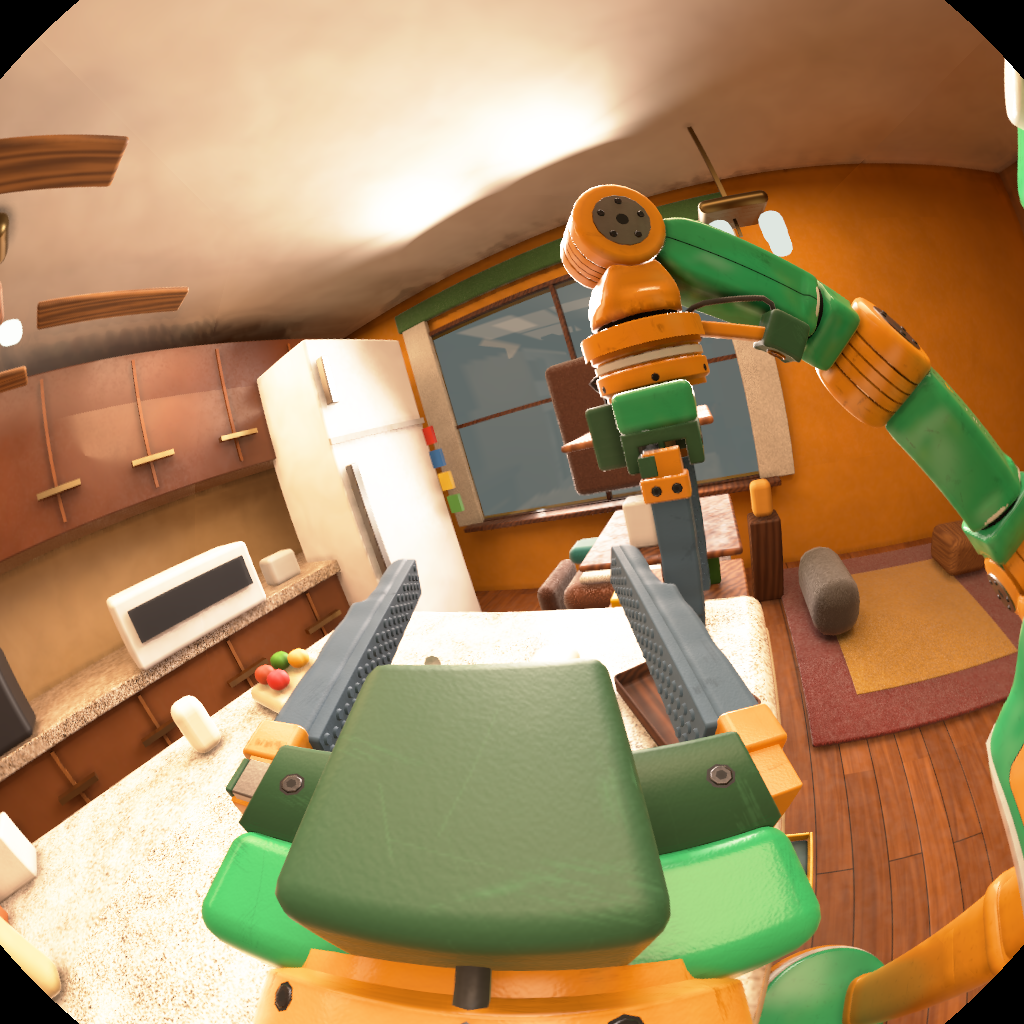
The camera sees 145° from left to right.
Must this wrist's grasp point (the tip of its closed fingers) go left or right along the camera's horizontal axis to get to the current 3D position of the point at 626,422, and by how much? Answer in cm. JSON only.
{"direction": "right", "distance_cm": 5.3}

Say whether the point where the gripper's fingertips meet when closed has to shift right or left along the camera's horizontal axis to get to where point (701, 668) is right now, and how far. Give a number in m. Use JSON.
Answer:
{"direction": "right", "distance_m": 0.044}

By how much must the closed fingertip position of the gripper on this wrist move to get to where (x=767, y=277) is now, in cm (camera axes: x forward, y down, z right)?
(0.6, -16.0, 14.7)

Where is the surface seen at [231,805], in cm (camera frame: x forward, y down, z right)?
(49.8, 56.6, -54.1)

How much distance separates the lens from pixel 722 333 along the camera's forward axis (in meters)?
0.18

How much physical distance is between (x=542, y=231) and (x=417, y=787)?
324.8 cm

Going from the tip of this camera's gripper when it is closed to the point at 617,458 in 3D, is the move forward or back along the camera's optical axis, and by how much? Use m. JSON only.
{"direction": "forward", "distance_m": 0.048}

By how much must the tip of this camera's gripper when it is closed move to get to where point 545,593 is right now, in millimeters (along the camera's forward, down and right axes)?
(2200, 460, 199)

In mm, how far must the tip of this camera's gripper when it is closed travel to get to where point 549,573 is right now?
3311

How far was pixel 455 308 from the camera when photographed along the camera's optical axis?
3.02 metres

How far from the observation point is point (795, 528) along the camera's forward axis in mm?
2411

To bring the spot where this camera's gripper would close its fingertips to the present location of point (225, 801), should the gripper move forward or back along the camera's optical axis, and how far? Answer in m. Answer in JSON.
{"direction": "forward", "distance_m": 0.340}

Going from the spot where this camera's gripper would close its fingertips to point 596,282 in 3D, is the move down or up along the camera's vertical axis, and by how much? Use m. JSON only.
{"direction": "up", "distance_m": 0.158}

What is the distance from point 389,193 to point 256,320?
5.068 ft

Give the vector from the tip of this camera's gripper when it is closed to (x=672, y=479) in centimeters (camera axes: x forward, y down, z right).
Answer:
(0.0, -3.9, 6.9)

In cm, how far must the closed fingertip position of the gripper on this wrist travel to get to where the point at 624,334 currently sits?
12.2

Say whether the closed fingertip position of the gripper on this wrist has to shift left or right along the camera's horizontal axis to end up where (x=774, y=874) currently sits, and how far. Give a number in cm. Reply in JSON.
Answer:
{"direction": "right", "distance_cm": 3.1}

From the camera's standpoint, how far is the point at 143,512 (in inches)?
78.05

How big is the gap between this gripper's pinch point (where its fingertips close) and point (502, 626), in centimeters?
90.9

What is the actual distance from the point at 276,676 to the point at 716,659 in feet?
3.42
